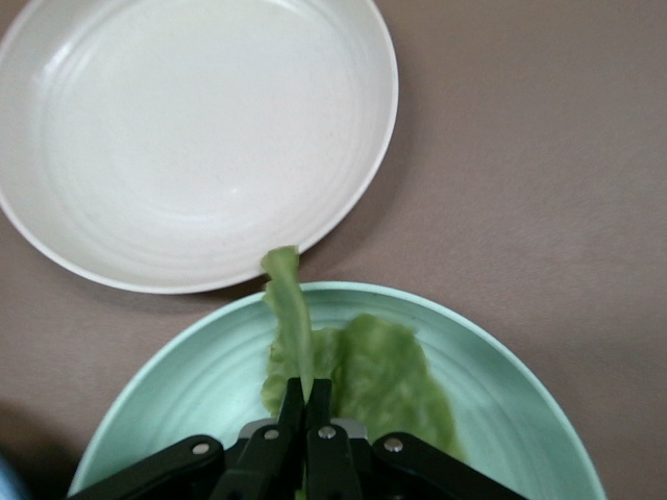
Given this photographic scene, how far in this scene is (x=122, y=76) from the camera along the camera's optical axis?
0.221 meters

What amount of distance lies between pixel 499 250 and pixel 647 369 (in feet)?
0.269

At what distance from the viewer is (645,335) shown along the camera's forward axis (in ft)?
0.598

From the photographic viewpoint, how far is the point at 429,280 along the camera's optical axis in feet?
0.634

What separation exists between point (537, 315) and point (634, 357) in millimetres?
45

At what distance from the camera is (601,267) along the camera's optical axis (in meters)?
0.191

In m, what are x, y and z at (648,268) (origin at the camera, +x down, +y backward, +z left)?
(0.008, -0.190, -0.148)

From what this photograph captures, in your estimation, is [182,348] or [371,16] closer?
[182,348]

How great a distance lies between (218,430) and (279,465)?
0.082 metres

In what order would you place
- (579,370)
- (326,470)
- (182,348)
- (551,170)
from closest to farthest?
(326,470), (182,348), (579,370), (551,170)

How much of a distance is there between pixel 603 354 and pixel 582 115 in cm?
12.3

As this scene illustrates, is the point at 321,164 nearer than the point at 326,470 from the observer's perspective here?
No

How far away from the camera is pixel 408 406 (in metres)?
0.162

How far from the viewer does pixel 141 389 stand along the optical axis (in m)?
0.153

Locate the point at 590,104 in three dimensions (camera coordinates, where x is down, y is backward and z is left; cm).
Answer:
(-7.8, -21.2, -13.5)

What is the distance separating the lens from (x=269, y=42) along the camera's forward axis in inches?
8.75

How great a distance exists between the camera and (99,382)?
18.9 centimetres

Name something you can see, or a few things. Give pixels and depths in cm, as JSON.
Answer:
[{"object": "lettuce", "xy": [354, 365], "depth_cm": 16.0}, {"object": "beige-white plate", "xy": [199, 136], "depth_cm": 21.1}, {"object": "mint green plate", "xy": [500, 365], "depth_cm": 15.6}]
